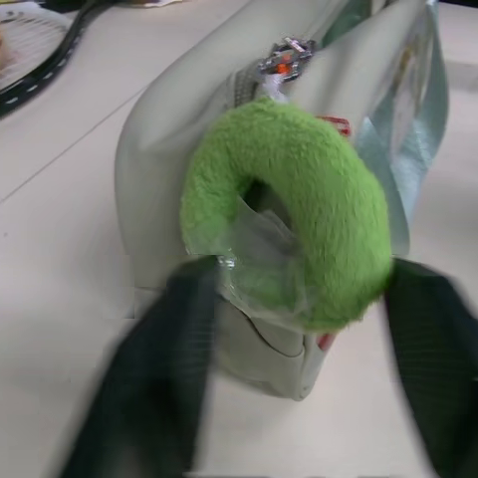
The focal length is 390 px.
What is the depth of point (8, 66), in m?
0.43
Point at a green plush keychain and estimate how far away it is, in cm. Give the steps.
Position in the image: (267, 141)
Opposite edges: (199, 147), (389, 274)
Size in pixels = sqrt((389 - 199)^2 + (274 - 147)^2) = 229 px
True size: about 6.1 cm
Depth = focal length * true size / size in pixels = 390 * 6.1 / 229 = 10.4 cm
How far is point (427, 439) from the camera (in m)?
0.08
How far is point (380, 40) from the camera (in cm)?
14.1
